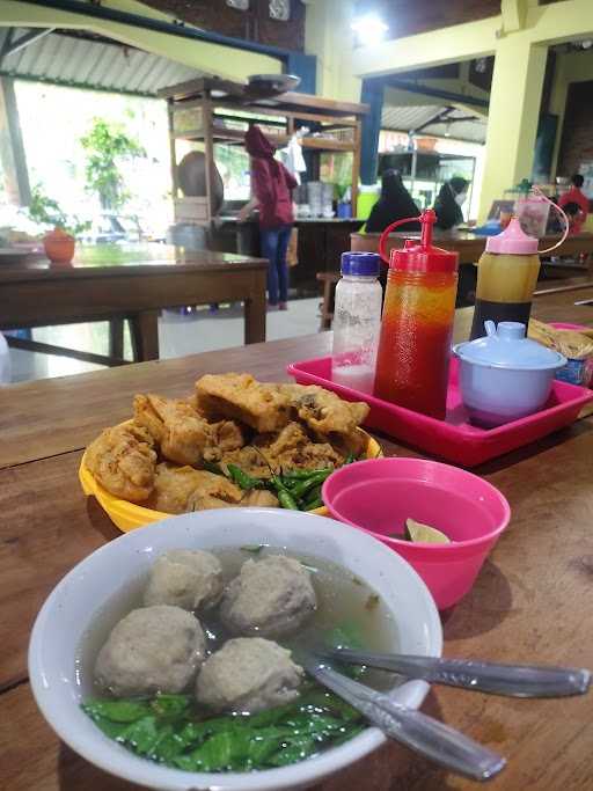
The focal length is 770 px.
**Which is closer: the metal spoon at pixel [410, 726], the pink plastic bowl at pixel [426, 504]?
A: the pink plastic bowl
B: the metal spoon**
B

**Checking: how far is the yellow plastic basket at pixel [148, 515] from the metal spoon at pixel [410, 726]?
A: 22.1 cm
B: 12.0 cm**
A

**the yellow plastic basket at pixel [148, 515] vs the red sauce bottle at pixel [416, 324], which is further away
A: the yellow plastic basket
B: the red sauce bottle**
B

**Judging from the image, how far is the pink plastic bowl at pixel [426, 504] from point [301, 461]?
A: 9.9 cm
B: 16.9 cm**
A

**What's the depth to point [529, 383]?
A: 42.1 cm
B: 63.0 cm**
B

**Roughly how far is the red sauce bottle at pixel [416, 324] from point [529, 383] in the actual scene?
A: 2.6 cm
B: 10.4 cm
C: 5.2 cm**
B

**In the actual world, point [519, 570] is how far from point [213, 606]?
A: 21.3 cm
B: 15.2 cm**
A

